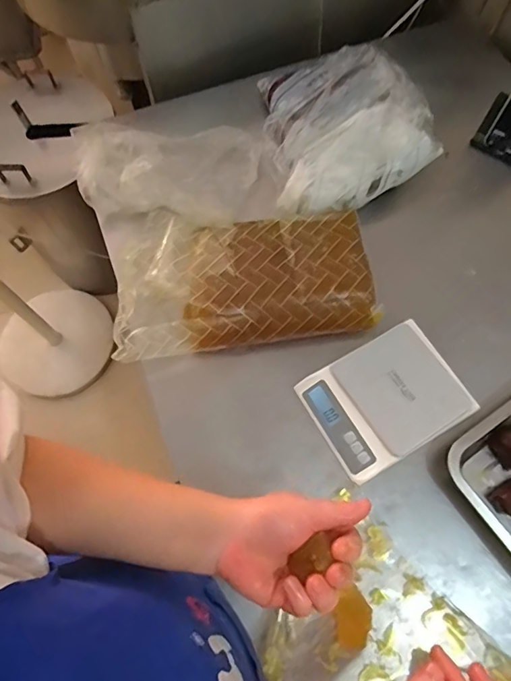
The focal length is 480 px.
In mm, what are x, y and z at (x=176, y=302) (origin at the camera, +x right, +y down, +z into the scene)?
(-116, -56, 702)

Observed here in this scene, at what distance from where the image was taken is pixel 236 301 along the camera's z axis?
24.54 inches

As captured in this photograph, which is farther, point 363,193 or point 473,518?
point 363,193

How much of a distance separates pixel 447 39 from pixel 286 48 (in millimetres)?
318

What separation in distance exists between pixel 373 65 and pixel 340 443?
574 mm

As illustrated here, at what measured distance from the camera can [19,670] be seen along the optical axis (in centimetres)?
18.8

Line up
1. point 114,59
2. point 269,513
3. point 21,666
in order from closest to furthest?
1. point 21,666
2. point 269,513
3. point 114,59

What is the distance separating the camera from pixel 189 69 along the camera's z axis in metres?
0.89

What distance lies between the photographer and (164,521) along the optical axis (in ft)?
1.19

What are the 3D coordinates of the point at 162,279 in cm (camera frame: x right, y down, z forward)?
(-12.6, -8.3, 64.9)

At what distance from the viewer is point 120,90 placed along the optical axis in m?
1.10

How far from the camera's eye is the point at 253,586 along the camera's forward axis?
365 mm

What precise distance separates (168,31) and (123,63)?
0.28 metres

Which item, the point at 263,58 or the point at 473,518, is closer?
the point at 473,518

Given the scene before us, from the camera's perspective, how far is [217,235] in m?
0.68

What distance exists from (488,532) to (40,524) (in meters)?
0.51

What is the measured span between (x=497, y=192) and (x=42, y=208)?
1.03 m

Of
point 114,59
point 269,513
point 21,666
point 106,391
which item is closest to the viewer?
point 21,666

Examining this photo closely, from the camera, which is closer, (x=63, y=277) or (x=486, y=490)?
(x=486, y=490)

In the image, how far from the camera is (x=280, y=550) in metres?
0.36

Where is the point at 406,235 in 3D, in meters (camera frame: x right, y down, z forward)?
(0.230, -0.160, 0.730)

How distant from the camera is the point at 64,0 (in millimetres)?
793

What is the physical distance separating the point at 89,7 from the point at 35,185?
45.6cm
